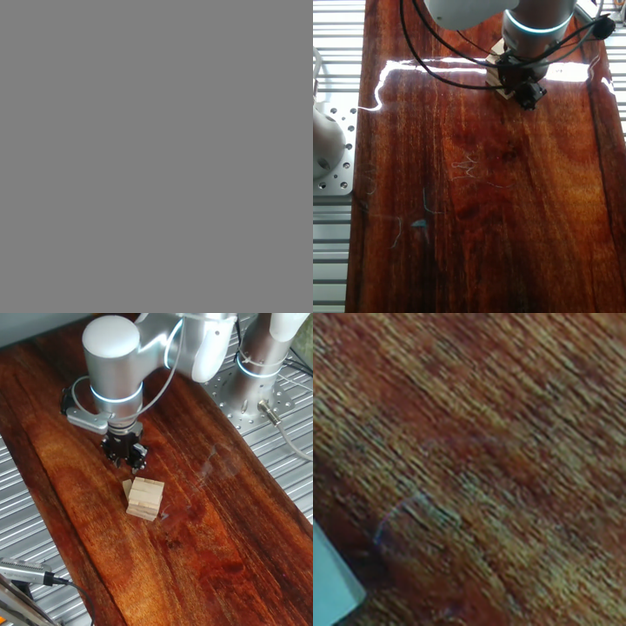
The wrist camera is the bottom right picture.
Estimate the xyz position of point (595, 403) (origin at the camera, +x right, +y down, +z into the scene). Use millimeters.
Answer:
(44, -24, 324)

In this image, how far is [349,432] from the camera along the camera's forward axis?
0.32 metres

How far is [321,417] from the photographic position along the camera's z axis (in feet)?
1.05

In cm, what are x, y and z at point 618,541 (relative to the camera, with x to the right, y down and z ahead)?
(5.3, 2.6, 32.5)

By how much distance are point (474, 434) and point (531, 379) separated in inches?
1.12

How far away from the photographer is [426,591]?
323mm

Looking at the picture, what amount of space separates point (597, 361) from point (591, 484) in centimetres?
4.4

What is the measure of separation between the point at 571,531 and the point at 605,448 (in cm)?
3.2

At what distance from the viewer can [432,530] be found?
32.3cm

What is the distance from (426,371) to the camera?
12.68 inches

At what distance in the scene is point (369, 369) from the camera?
12.65 inches

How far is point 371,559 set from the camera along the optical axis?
0.32 metres

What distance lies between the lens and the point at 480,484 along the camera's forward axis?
0.32 meters

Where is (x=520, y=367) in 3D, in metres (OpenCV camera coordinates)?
(0.018, -0.037, 0.323)

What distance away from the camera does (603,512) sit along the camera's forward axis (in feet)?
1.06
